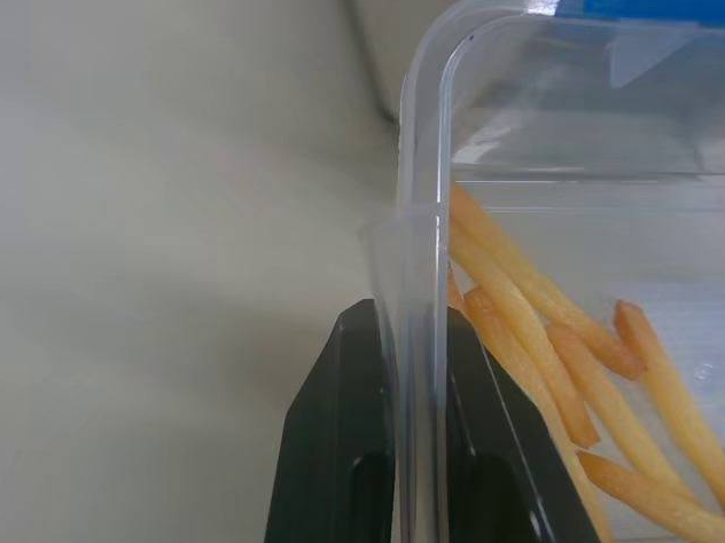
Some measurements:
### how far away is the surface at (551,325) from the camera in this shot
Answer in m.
It's 0.118 m away.

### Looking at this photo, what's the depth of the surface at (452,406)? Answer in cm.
6.5 cm or so.

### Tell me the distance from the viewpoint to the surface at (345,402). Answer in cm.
I'd say 6.4 cm.

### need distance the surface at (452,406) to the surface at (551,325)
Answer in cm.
Close to 6.4 cm.

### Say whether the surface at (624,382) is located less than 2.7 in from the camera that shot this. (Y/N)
N

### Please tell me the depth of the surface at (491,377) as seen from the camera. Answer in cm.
6.8 cm.

